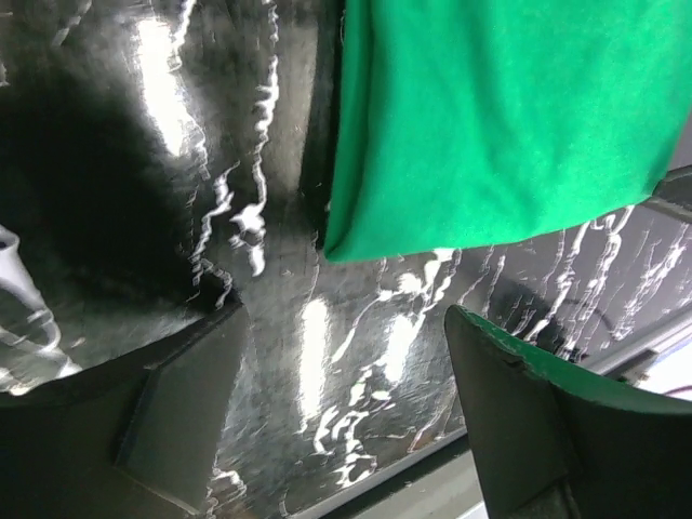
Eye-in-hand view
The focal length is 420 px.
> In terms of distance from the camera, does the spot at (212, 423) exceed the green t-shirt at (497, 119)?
no
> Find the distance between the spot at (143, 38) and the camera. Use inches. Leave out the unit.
3.9
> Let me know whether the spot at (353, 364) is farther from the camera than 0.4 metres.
no
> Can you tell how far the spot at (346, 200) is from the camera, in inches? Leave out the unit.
5.5
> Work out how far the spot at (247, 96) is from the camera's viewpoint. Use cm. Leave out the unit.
11.8
